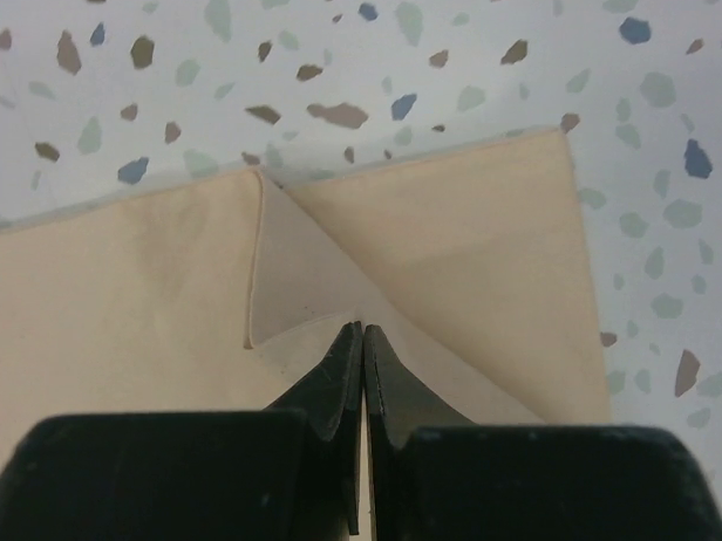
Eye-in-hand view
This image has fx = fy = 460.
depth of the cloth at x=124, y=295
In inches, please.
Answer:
10.0 inches
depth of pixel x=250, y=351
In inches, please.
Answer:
10.0 inches
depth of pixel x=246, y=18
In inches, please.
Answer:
9.2 inches
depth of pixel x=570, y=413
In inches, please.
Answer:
10.2 inches
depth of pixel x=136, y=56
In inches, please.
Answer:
9.4 inches
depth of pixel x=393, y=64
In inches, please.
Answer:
9.3 inches
